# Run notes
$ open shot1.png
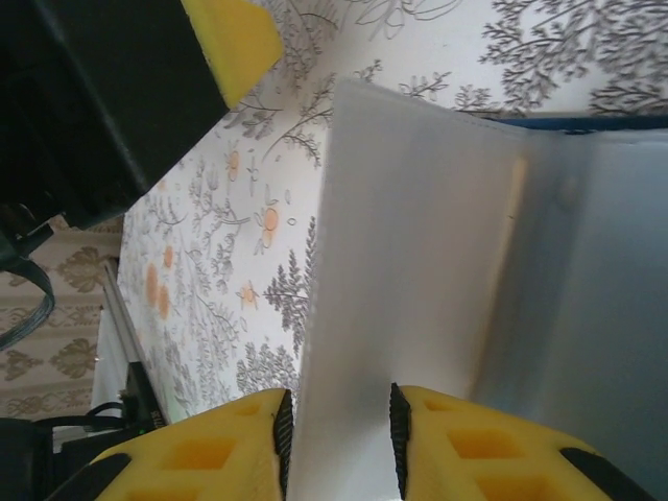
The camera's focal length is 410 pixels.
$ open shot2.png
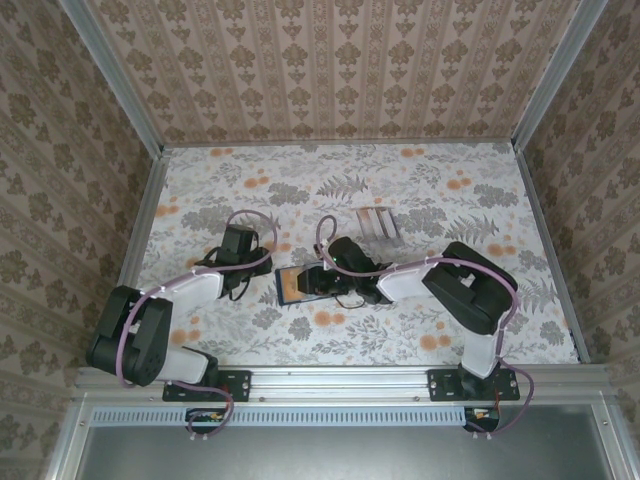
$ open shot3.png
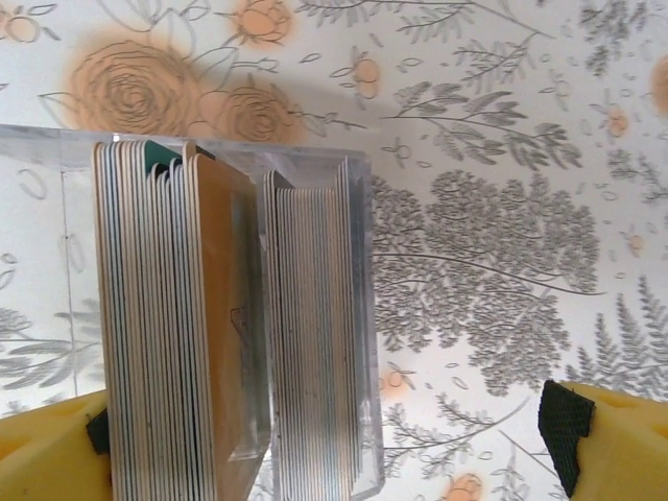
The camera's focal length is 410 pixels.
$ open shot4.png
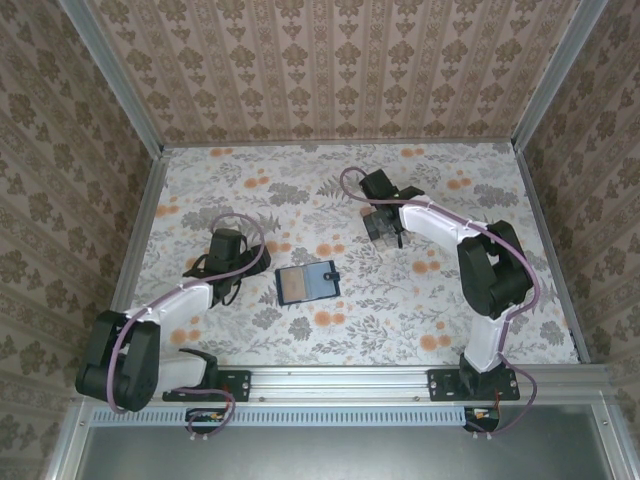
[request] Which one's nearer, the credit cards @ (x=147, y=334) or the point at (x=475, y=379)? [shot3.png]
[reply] the credit cards @ (x=147, y=334)
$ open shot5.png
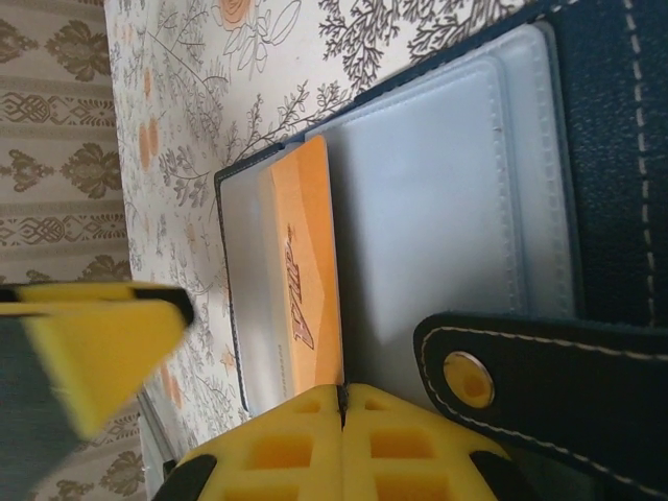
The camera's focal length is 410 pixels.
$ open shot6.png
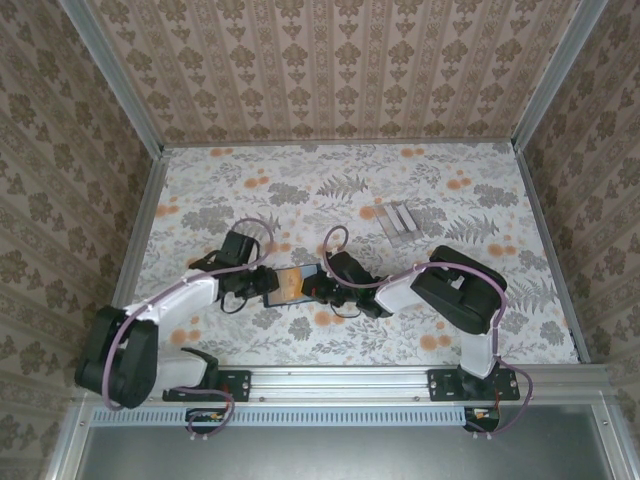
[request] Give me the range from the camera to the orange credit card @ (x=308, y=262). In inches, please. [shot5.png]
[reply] 4 inches
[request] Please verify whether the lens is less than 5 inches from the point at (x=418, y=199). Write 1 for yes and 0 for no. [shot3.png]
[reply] 0
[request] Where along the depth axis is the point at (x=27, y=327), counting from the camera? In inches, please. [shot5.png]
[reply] 4 inches
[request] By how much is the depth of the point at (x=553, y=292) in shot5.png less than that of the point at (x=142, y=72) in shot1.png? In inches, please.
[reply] 2 inches
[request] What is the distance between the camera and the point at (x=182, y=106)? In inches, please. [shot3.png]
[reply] 6 inches
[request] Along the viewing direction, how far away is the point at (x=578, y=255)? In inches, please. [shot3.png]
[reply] 8 inches
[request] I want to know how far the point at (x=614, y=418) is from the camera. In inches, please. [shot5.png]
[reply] 2 inches
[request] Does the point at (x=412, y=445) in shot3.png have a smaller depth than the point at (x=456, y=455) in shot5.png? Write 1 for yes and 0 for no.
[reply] 0
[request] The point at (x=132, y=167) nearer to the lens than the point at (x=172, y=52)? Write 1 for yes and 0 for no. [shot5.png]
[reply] 0
